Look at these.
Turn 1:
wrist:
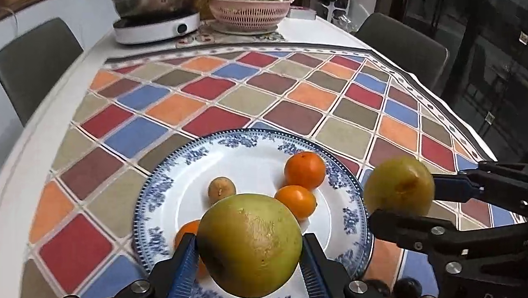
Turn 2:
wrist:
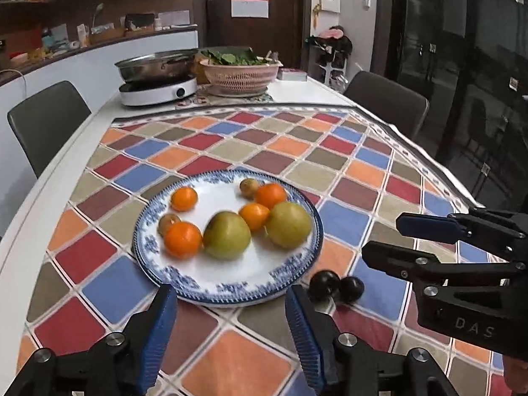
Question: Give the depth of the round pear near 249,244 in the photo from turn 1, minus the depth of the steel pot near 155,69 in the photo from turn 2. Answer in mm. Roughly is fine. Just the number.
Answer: -515

